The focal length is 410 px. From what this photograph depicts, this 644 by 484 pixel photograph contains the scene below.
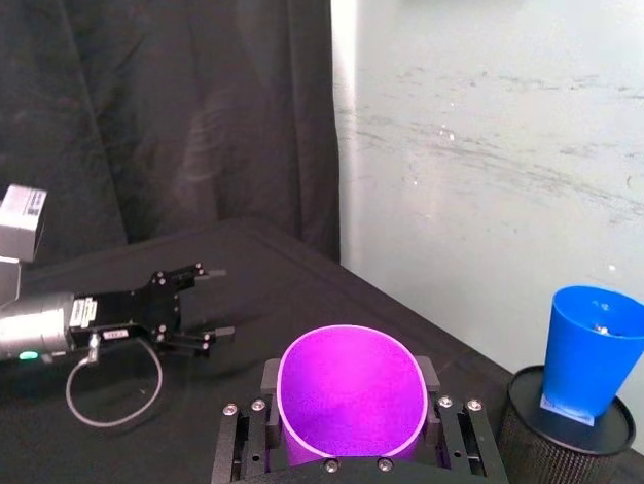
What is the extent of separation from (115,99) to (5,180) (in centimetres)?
22.2

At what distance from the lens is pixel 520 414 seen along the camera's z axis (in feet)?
0.979

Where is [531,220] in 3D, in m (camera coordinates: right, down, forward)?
(0.351, -0.035, 0.679)

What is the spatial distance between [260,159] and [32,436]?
2.065 feet

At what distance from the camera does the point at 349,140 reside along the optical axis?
40.84 inches

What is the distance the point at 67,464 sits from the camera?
370mm

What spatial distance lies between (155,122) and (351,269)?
2.196 feet

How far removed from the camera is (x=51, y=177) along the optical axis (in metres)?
0.682

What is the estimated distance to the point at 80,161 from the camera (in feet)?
2.294

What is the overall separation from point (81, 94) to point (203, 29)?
9.49 inches

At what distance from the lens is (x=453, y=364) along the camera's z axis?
1.580ft

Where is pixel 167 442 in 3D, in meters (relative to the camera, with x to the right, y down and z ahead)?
(-0.152, 0.196, 0.391)

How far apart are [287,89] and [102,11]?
34.9cm

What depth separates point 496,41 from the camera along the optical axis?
648 mm

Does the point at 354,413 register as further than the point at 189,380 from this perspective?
No

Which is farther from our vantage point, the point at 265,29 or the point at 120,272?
the point at 265,29

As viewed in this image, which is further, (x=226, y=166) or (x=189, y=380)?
(x=226, y=166)

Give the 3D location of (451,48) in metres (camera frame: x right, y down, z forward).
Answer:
(0.230, -0.344, 0.720)

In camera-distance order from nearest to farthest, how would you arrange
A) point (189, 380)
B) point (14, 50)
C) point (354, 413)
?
point (354, 413)
point (189, 380)
point (14, 50)

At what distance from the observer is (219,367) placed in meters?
0.485

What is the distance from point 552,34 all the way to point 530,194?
0.236 metres

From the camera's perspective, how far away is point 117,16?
0.666 metres

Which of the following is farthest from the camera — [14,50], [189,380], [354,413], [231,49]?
[231,49]
